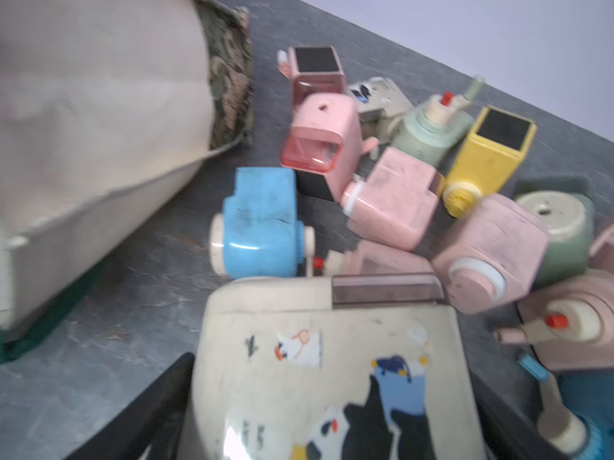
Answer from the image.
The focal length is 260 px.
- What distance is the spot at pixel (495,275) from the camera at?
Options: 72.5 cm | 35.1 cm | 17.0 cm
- 17.0 cm
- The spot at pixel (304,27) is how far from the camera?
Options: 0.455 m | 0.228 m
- 0.455 m
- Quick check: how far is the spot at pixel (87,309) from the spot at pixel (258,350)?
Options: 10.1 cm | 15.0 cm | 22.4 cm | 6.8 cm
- 22.4 cm
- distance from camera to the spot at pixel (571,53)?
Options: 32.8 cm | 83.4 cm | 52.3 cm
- 32.8 cm
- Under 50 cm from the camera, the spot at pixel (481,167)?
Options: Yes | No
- Yes
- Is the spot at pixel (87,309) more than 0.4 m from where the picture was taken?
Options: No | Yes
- No
